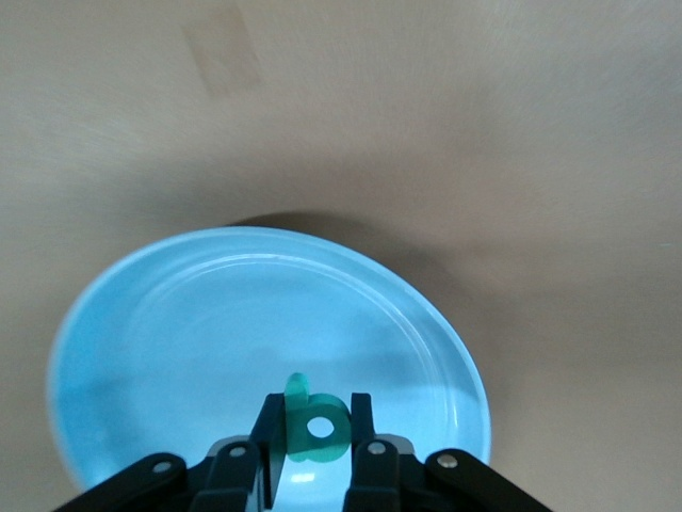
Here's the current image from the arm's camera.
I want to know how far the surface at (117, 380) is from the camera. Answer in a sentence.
The distance from the camera to the surface at (117, 380) comes out to 196 mm.

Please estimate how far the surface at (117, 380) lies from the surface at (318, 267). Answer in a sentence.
The distance separating the surface at (117, 380) and the surface at (318, 267) is roughly 114 mm.

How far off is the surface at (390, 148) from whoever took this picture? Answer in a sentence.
In camera coordinates, the surface at (390, 148) has a depth of 165 mm.

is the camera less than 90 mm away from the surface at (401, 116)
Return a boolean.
False

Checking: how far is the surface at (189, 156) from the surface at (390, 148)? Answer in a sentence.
The real-world distance between the surface at (189, 156) and the surface at (390, 148) is approximately 83 mm.

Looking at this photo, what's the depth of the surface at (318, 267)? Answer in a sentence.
Along the camera's viewing axis, the surface at (318, 267) is 172 mm out.

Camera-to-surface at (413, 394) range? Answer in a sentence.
The surface at (413, 394) has a depth from the camera of 190 mm.

